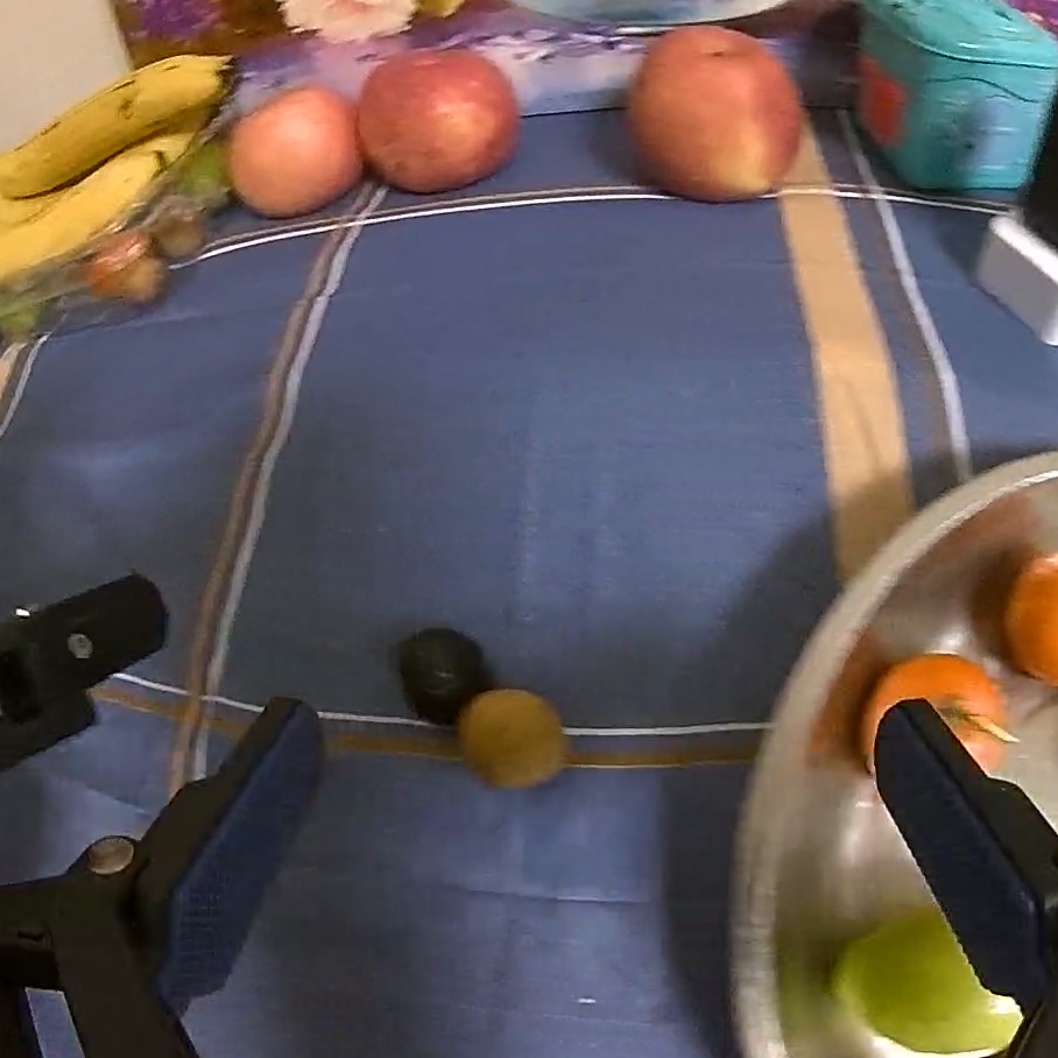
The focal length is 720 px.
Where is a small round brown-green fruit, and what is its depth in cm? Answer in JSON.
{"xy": [510, 729], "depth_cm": 16.8}
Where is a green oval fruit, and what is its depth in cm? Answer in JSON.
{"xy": [904, 978], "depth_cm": 12.1}
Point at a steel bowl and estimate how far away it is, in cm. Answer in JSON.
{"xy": [815, 877], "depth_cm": 14.9}
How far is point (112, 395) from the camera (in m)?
0.28
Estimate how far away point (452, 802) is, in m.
0.18
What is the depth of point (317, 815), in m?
0.18
